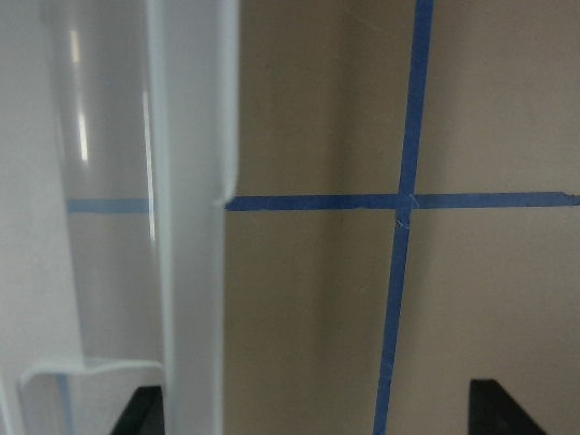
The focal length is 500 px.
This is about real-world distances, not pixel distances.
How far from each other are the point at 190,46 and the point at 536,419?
38.5cm

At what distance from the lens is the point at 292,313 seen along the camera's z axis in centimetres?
35.2

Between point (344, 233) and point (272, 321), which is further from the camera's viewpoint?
point (272, 321)

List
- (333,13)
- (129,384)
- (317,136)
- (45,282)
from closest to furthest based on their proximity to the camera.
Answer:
1. (333,13)
2. (317,136)
3. (45,282)
4. (129,384)

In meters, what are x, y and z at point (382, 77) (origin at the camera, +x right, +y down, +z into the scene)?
(0.054, -0.082, 0.294)

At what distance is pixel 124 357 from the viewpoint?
35.6 centimetres

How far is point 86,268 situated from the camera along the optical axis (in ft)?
1.07

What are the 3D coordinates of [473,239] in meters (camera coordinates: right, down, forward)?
(0.123, 0.015, 0.339)

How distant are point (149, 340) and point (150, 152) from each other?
0.451 feet

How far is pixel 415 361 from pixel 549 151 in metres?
0.17

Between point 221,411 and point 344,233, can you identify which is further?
point 221,411

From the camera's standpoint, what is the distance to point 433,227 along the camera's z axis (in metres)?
0.33

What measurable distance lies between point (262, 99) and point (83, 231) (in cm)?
14.3

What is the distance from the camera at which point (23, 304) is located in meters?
0.33

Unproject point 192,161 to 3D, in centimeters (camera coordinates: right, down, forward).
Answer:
(-6.0, -3.5, 30.5)

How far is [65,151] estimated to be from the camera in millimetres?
297

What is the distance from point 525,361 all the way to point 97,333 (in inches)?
12.49

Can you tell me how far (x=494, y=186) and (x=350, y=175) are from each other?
95 millimetres

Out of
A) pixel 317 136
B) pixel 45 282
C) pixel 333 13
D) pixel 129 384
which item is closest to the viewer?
pixel 333 13

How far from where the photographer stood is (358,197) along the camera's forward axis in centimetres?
32.2

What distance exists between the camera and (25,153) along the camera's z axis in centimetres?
29.5

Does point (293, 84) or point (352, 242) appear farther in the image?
point (352, 242)

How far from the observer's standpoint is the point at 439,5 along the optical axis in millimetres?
281
